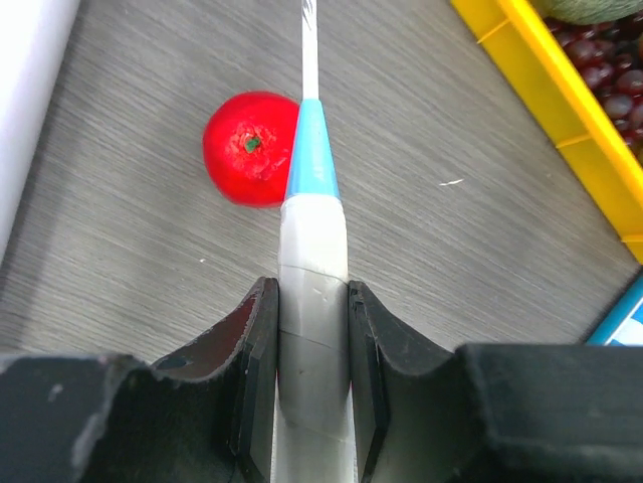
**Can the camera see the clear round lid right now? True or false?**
false

